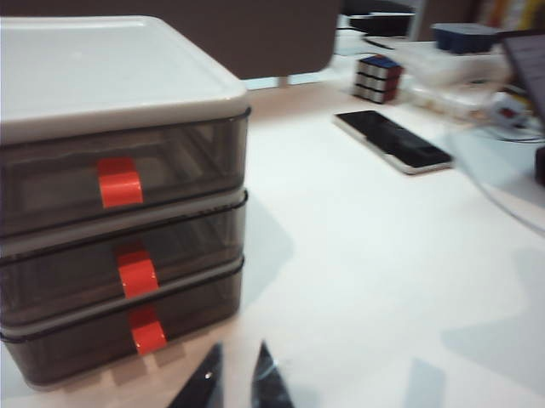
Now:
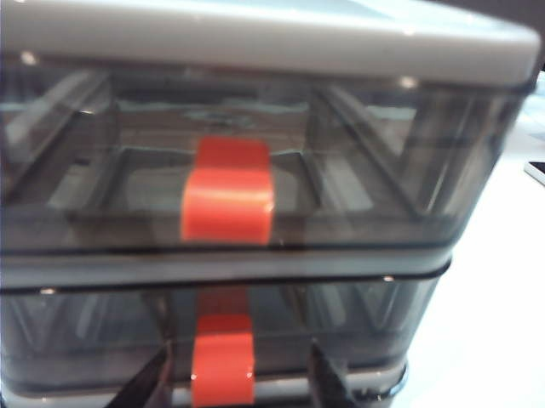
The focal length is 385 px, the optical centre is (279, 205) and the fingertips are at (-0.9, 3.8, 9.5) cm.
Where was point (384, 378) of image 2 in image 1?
[233, 266]
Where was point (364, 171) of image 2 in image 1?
[195, 154]
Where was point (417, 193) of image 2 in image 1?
[221, 164]
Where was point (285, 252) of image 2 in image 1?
[158, 206]
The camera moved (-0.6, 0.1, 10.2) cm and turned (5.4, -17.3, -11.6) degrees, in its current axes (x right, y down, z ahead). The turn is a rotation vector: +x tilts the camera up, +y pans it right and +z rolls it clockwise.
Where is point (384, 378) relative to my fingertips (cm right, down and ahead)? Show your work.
Match in image 1: (233, 266)
Lens distortion: small
Without the rotation = (233, 266) rotated by (-5.4, 17.3, 11.6) degrees = (334, 305)
Shift in y = 305 − 378 = -73 px
Pixels from centre = 305 − 205 = 100 px
Depth = (focal length × move down − pixels from centre × move ahead) / shift = (385 × 0.1 − 100 × 10.2) / (-73) = (38.5 − 1020) / (-73) = -981.5 / (-73) = 13.4 cm
Right of the camera = (x − centre x) × depth / focal length = (384 − 279) × 13.4 / 385 = 3.7 cm
Down from the camera = (y − centre y) × depth / focal length = (378 − 205) × 13.4 / 385 = 6.0 cm
From the fingertips = (right, down, depth) − fingertips = (3.7, 6.0, 13.4) − (-0.9, 3.8, 9.5) = (4.6, 2.2, 3.9) cm
Is that point where the fingertips would close? no
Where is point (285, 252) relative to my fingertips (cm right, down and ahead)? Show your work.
Match in image 1: (158, 206)
Lens distortion: small
Without the rotation = (158, 206) rotated by (-5.4, 17.3, 11.6) degrees = (276, 230)
Shift in y = 230 − 252 = -22 px
Pixels from centre = 230 − 205 = 25 px
Depth = (focal length × move down − pixels from centre × move ahead) / shift = (385 × 0.1 − 25 × 10.2) / (-22) = (38.5 − 255) / (-22) = -216.5 / (-22) = 9.8 cm
Right of the camera = (x − centre x) × depth / focal length = (285 − 279) × 9.8 / 385 = 0.2 cm
Down from the camera = (y − centre y) × depth / focal length = (252 − 205) × 9.8 / 385 = 1.2 cm
From the fingertips = (right, down, depth) − fingertips = (0.2, 1.2, 9.8) − (-0.9, 3.8, 9.5) = (1.1, -2.6, 0.3) cm
Is that point where the fingertips would close? no
